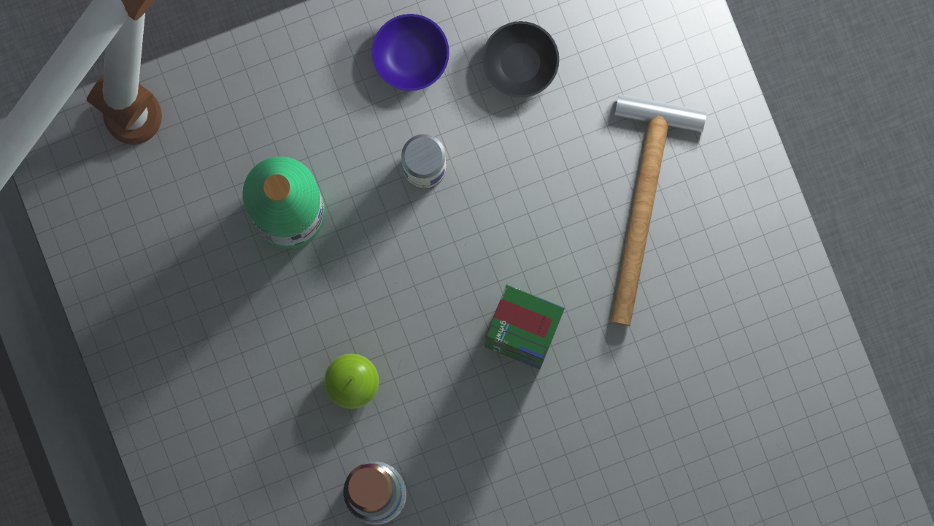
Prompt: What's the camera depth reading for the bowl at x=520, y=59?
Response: 15.2 ft

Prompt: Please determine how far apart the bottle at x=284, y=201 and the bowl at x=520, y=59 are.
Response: 1.5 ft

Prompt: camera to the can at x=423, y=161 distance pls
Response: 14.8 ft

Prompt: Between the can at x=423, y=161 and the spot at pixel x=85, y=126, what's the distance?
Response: 1.5 ft

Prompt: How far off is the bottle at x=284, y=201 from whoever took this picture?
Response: 14.3 ft

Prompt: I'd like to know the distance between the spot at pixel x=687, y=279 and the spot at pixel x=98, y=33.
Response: 3.1 ft

